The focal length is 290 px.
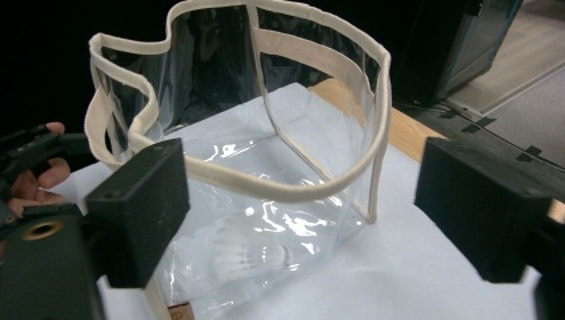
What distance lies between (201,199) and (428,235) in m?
0.276

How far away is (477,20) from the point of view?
4.398ft

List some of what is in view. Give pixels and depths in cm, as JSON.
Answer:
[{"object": "white shuttlecock", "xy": [249, 256], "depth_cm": 31.7}]

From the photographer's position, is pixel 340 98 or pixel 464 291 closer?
pixel 464 291

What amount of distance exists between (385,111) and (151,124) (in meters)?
0.134

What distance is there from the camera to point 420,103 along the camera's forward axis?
163.1cm

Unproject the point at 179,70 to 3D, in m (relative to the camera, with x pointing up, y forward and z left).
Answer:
(0.102, 0.329, 0.117)

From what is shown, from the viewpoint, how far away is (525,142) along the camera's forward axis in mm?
1433

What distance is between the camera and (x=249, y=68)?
1.191 ft

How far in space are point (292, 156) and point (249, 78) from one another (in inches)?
4.94

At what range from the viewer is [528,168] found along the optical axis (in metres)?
1.315

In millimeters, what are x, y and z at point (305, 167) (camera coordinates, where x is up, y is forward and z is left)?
(-11, 405, -33)

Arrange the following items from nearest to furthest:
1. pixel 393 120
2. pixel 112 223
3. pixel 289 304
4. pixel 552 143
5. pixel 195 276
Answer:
pixel 112 223 < pixel 289 304 < pixel 195 276 < pixel 393 120 < pixel 552 143

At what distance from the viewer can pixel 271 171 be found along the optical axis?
405mm

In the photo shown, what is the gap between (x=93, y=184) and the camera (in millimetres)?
404

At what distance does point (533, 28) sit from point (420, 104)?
1622 mm

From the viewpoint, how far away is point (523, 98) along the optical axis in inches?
66.55

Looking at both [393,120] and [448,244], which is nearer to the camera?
[448,244]
